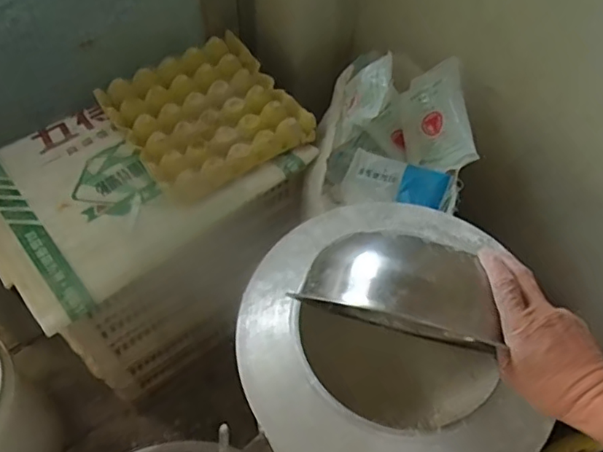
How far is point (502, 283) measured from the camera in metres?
0.453

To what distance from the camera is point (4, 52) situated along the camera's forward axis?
910 mm

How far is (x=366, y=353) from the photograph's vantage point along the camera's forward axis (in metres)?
0.768

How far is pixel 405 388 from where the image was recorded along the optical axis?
75.5cm

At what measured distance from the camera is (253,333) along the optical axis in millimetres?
621

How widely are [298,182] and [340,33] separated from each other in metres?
0.363

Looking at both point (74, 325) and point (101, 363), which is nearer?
point (74, 325)

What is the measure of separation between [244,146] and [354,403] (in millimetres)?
442

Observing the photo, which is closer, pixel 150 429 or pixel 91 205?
pixel 91 205

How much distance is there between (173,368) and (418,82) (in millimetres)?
752

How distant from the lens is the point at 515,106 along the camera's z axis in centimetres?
91.7

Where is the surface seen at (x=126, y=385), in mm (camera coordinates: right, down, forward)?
(-362, 330, 1147)

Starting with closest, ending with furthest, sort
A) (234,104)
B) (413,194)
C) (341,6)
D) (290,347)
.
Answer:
(290,347) < (413,194) < (234,104) < (341,6)

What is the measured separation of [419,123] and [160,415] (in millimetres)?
861

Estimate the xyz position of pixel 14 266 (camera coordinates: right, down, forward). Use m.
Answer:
(-0.436, 0.061, 0.842)

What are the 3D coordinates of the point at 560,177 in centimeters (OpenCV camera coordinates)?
(43.6, -8.2, 93.5)

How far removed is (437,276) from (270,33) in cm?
84.3

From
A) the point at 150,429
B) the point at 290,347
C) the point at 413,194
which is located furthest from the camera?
the point at 150,429

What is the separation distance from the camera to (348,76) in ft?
3.175

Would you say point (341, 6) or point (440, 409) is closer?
point (440, 409)

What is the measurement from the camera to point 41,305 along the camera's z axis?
80.6 cm

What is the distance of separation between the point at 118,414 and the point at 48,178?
659 mm

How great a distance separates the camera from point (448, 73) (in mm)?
904
